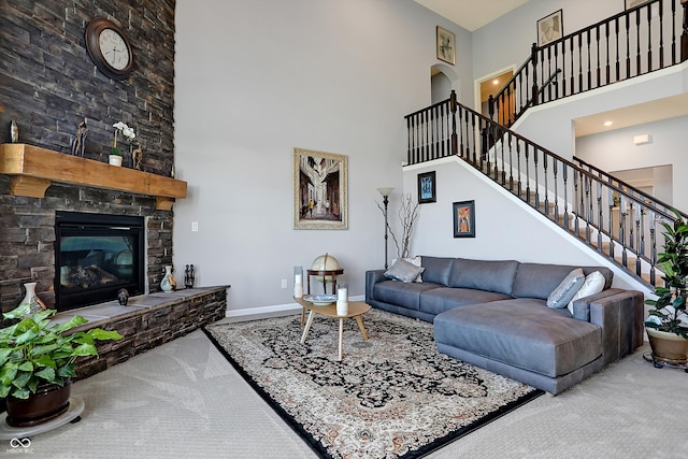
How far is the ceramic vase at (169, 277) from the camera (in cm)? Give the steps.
Endpoints: (165, 265), (170, 291)
True size ~ 30.8 cm
Size in pixels = sqrt((170 - 165)**2 + (291 - 265)**2) = 26 px
Focal length ~ 360 px
Depth = focal length * true size / size in pixels = 360 * 30.8 / 26 = 426.5 cm
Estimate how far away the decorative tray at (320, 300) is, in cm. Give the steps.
Endpoints: (303, 298), (337, 298)
True size ~ 34.3 cm
Size in pixels = 337 - 303 = 34 px
Depth = focal length * true size / size in pixels = 360 * 34.3 / 34 = 363.2 cm
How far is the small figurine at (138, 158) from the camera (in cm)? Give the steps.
Endpoints: (138, 145), (138, 170)
True size ~ 25.4 cm
Size in pixels = 170 - 145 = 25 px
Depth = focal length * true size / size in pixels = 360 * 25.4 / 25 = 365.8 cm
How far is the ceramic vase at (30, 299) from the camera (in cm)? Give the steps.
Endpoints: (32, 282), (32, 313)
True size ~ 23.2 cm
Size in pixels = 313 - 282 = 31 px
Depth = focal length * true size / size in pixels = 360 * 23.2 / 31 = 269.4 cm
